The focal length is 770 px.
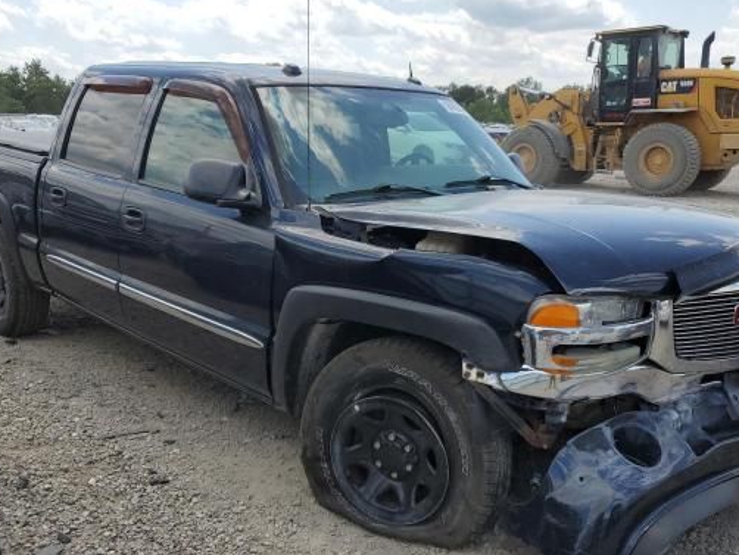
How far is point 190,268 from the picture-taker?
140 inches

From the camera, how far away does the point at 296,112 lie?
354 centimetres

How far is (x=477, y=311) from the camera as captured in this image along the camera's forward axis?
8.32 feet

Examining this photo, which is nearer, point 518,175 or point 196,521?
point 196,521

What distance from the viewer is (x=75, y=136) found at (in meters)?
4.62

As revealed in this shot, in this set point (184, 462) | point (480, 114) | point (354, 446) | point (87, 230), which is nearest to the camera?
point (354, 446)

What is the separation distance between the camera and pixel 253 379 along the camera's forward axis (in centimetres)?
340

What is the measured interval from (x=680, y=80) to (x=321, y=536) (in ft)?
44.1

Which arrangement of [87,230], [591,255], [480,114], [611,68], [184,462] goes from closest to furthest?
[591,255] < [184,462] < [87,230] < [611,68] < [480,114]

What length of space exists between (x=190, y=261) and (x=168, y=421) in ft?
3.23

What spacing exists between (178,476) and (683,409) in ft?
7.04

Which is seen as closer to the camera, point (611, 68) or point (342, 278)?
point (342, 278)

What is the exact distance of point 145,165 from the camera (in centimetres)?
397

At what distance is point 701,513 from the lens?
8.41ft

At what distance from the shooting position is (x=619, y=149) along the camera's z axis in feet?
50.4

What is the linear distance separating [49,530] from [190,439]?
0.94 metres

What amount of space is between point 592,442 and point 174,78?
8.82 feet

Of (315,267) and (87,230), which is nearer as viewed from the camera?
(315,267)

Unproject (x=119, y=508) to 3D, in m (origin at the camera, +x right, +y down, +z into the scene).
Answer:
(-1.02, 0.95, 3.15)

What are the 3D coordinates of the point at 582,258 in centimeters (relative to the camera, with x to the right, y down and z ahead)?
(69, -6, 250)

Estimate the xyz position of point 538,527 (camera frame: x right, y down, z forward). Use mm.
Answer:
(569, 845, 2579)

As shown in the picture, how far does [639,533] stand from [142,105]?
3.16 meters

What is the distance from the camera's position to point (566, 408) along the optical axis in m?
2.52
